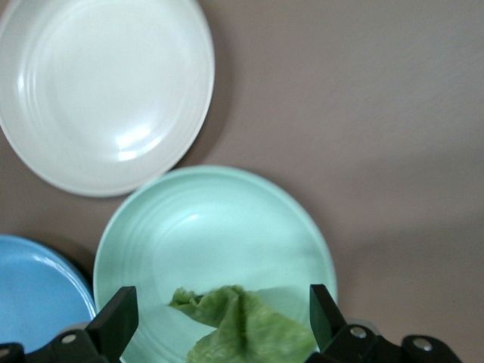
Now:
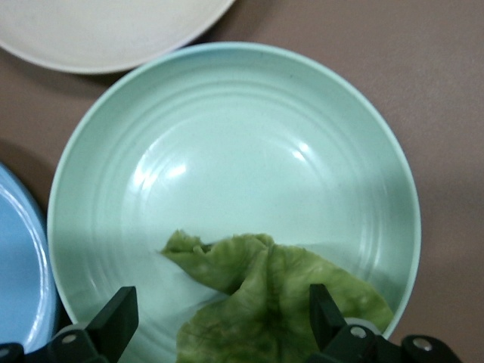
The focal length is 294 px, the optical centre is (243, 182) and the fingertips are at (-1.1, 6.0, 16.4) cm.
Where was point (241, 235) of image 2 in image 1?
[221, 288]
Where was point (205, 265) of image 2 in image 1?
[198, 311]
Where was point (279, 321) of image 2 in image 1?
[249, 344]
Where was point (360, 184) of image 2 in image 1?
[295, 246]
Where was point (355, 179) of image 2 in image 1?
[292, 243]
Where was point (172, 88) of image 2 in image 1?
[163, 195]
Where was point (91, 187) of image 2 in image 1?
[118, 263]
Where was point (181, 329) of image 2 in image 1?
[188, 354]
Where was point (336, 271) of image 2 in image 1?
[274, 314]
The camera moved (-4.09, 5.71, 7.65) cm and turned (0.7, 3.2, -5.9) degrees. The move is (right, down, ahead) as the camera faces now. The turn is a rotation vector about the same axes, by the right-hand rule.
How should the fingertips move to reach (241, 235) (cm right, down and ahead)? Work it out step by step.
Same point in image 1: (221, 288)
Lens distortion: small
Without the rotation = (221, 288) rotated by (-0.7, -3.2, 5.9) degrees = (193, 289)
Shift in y = 289 − 235 = 54 px
Pixels from centre = 289 − 182 = 107 px
Depth = (focal length × move down − pixels from centre × move ahead) ÷ shift = (294 × 5.71 − 107 × 7.65) ÷ 54 = (1678.74 − 818.55) ÷ 54 = 860.19 ÷ 54 = 15.9 cm
Right of the camera = (x − centre x) × depth ÷ focal length = (241 − 243) × 15.9 ÷ 294 = -0.1 cm
Down from the camera = (y − centre y) × depth ÷ focal length = (235 − 182) × 15.9 ÷ 294 = 2.9 cm
From the fingertips = (right, down, depth) − fingertips = (-0.1, 2.9, 15.9) − (-1.1, 6.0, 16.4) = (1.0, -3.1, -0.5) cm
Would the fingertips close on that exact spot? no
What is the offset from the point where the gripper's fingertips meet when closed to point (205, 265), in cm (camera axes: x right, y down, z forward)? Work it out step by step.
Same point in image 1: (198, 311)
Lens distortion: small
Without the rotation = (198, 311) rotated by (-0.7, -3.2, 5.9) degrees = (167, 311)
Shift in y = 311 − 265 = 46 px
Pixels from centre = 311 − 182 = 129 px
Depth = (focal length × move down − pixels from centre × move ahead) ÷ shift = (294 × 5.71 − 129 × 7.65) ÷ 46 = (1678.74 − 986.85) ÷ 46 = 691.89 ÷ 46 = 15.0 cm
Right of the camera = (x − centre x) × depth ÷ focal length = (205 − 243) × 15.0 ÷ 294 = -1.9 cm
Down from the camera = (y − centre y) × depth ÷ focal length = (265 − 182) × 15.0 ÷ 294 = 4.2 cm
From the fingertips = (right, down, depth) − fingertips = (-1.9, 4.2, 15.0) − (-1.1, 6.0, 16.4) = (-0.8, -1.8, -1.4) cm
Would the fingertips close on that exact spot? no
